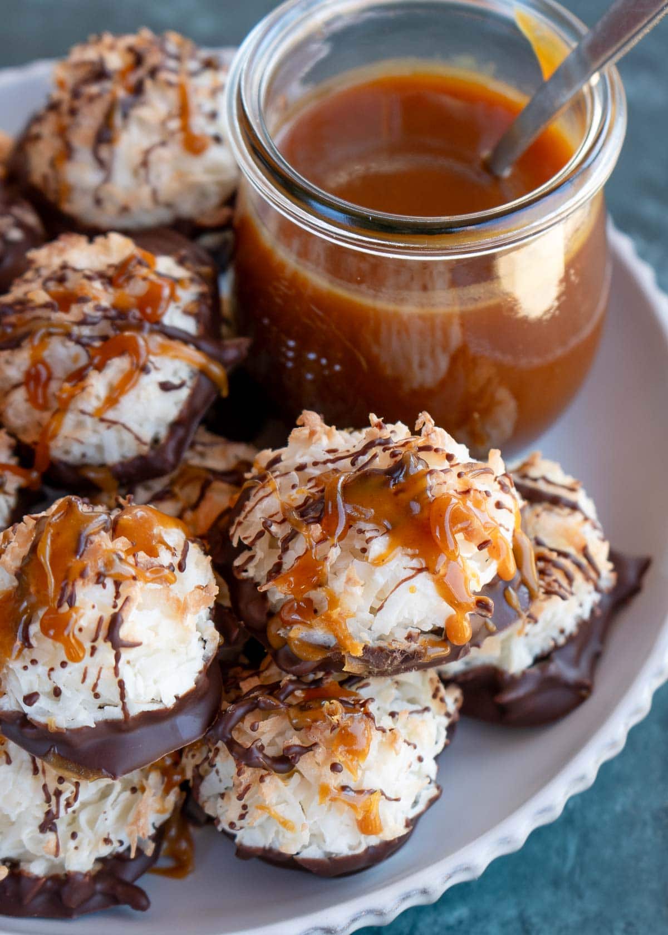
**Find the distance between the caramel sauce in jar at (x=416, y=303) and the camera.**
27.5 centimetres.

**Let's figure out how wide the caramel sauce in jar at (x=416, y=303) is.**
7.5 centimetres.

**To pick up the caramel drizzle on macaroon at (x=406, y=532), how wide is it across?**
4.0 centimetres.

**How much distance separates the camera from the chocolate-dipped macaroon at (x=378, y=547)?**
24.1 centimetres.

